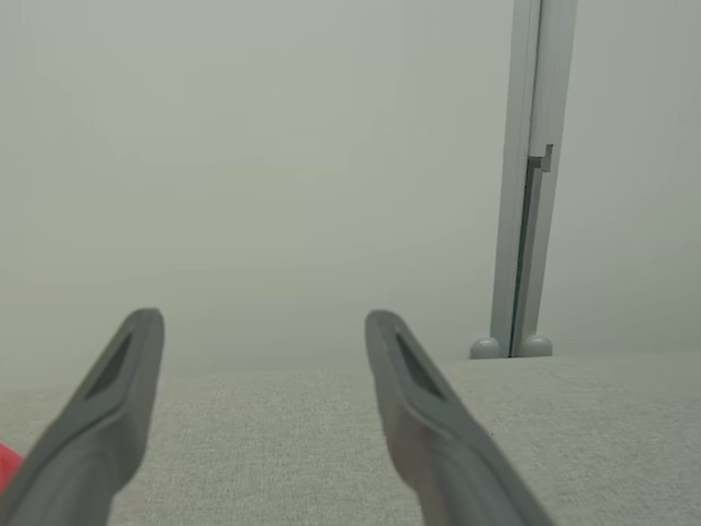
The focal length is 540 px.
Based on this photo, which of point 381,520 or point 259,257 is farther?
point 259,257

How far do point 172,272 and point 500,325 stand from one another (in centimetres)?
46.0

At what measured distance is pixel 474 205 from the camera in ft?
2.338

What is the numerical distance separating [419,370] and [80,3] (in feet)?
2.249

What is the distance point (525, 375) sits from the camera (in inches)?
17.70

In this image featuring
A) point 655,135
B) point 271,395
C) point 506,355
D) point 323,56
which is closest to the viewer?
point 271,395

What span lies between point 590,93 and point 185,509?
640 mm

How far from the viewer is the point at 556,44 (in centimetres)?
66.1

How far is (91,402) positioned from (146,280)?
0.680m

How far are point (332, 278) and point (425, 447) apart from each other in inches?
25.66

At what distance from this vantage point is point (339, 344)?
760 mm

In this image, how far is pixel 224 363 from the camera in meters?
0.749

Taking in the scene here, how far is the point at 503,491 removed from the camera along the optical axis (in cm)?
6.9

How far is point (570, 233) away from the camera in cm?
73.5

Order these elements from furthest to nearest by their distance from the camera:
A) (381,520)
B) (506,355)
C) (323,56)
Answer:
(506,355), (323,56), (381,520)

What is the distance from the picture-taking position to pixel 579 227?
0.734 meters

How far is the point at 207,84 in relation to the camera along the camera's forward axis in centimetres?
64.0

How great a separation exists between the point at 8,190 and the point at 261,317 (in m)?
0.379

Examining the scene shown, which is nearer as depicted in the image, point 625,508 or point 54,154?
point 625,508

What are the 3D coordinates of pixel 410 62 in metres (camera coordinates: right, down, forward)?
(0.069, -0.235, 0.652)

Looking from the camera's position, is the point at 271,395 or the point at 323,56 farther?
the point at 323,56

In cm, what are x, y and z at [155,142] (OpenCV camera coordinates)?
(-24.5, -15.2, 65.4)

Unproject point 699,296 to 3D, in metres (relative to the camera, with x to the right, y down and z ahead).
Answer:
(0.469, 0.047, 0.775)
